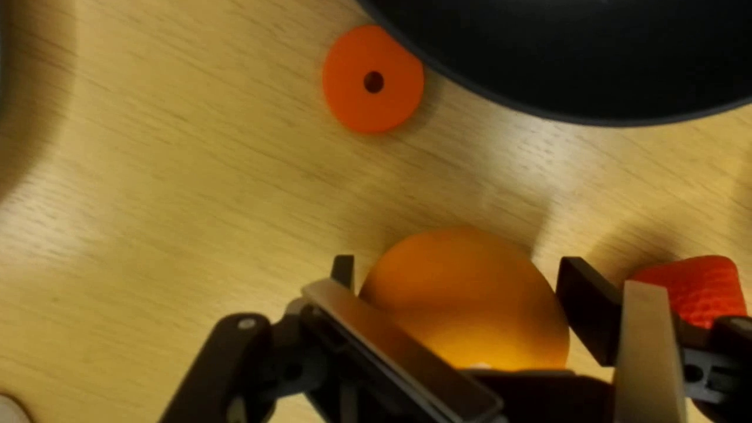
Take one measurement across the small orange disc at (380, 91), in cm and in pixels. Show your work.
Actual size: about 3.6 cm
Edge pixels: (331, 49), (409, 116)
Size in pixels = sqrt((409 - 331)^2 + (116 - 49)^2) = 103 px
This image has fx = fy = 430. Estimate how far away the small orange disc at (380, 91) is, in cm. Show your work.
Depth = focal length * actual size / size in pixels = 430 * 3.6 / 103 = 15.0 cm
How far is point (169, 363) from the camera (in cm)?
20.3
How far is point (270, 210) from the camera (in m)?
0.179
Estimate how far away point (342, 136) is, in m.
0.170
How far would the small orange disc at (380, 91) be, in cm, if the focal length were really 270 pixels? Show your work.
Depth = focal length * actual size / size in pixels = 270 * 3.6 / 103 = 9.4 cm
